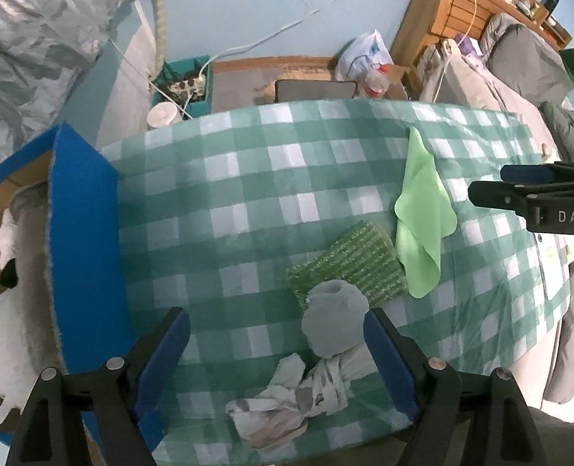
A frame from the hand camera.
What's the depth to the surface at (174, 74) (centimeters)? Approx. 101.9 cm.
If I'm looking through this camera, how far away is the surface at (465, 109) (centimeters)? Approx. 30.5 cm.
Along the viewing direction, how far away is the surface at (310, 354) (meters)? Approx. 0.218 m.
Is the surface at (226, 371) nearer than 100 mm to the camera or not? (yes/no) No.
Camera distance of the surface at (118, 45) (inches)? Approx. 23.0 in.
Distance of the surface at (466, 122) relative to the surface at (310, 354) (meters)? Approx. 0.387 m.
